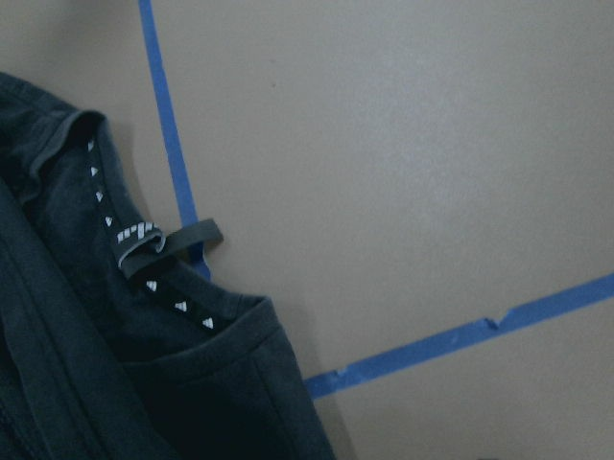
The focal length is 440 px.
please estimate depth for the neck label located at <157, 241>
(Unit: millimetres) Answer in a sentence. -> From the lens, the neck label located at <157, 241> is about 241 millimetres away.
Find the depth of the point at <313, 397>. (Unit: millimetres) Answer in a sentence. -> The range from the camera to the point at <313, 397> is 203 millimetres.
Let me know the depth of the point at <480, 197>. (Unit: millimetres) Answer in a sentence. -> In camera coordinates, the point at <480, 197> has a depth of 228 millimetres.
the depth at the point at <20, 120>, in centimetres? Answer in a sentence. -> The estimated depth of the point at <20, 120> from the camera is 30.7 centimetres.
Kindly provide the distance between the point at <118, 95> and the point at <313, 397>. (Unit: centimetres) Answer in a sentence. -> The distance from the point at <118, 95> to the point at <313, 397> is 24.0 centimetres.
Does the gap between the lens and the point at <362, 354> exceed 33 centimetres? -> No
